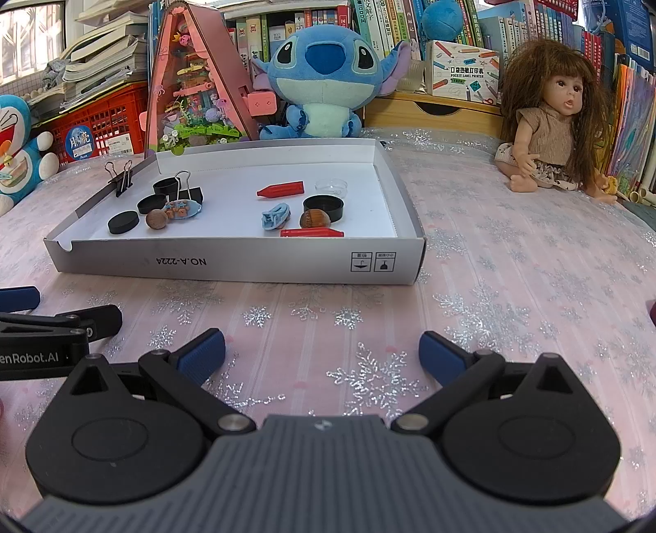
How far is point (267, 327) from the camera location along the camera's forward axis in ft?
0.541

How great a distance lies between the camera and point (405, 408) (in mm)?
126

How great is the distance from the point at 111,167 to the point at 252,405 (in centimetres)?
50.3

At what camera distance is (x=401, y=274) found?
0.184 meters

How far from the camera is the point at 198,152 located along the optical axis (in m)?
0.360

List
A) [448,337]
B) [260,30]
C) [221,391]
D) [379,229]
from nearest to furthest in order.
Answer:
[221,391] → [448,337] → [379,229] → [260,30]

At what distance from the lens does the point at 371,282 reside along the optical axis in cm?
18.8

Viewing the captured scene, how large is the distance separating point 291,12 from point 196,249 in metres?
0.447

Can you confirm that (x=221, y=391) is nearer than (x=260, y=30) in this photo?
Yes

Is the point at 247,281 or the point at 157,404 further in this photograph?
the point at 247,281

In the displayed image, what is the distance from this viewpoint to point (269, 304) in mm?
179

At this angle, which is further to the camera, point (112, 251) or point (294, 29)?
point (294, 29)

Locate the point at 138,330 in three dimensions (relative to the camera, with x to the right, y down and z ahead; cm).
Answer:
(-11.2, 4.2, 15.8)

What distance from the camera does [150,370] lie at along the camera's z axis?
0.071m

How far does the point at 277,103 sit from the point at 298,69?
0.073 metres

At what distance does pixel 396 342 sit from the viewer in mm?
157

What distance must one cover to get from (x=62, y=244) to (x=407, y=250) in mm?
260

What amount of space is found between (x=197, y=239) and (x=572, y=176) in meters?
0.486

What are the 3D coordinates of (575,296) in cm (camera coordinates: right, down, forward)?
(19.4, 2.7, 17.5)

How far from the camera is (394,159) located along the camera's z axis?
38.5cm

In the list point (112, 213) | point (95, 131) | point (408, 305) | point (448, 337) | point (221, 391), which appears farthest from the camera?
point (95, 131)

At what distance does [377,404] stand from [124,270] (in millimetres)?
191

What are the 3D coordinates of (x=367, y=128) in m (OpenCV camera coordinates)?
(0.067, -0.204, 0.438)
